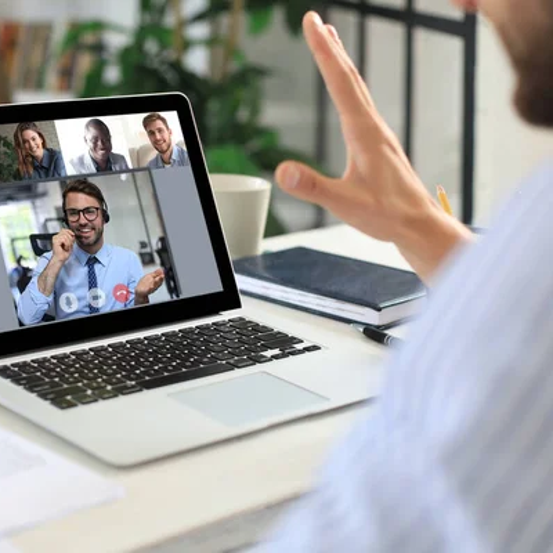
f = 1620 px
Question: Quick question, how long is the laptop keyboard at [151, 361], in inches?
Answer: Maybe 10.0 inches.

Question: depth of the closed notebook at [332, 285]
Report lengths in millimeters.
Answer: It's about 1490 millimeters away.

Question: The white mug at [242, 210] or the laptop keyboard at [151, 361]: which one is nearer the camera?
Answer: The laptop keyboard is nearer the lens.

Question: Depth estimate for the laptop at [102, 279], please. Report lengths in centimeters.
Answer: About 134.8 centimeters from the camera.

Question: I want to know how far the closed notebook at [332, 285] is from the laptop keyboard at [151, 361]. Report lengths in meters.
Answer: approx 0.270 meters

